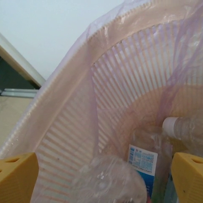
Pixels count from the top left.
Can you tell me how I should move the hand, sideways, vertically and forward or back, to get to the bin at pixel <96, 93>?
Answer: left 0.009 meters, then up 0.005 meters, then forward 0.082 meters
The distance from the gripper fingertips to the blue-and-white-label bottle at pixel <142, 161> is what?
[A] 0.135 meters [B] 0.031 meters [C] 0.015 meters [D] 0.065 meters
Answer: [A] 0.135 meters
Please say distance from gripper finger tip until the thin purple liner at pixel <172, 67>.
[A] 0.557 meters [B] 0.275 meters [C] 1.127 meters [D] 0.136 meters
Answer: [D] 0.136 meters
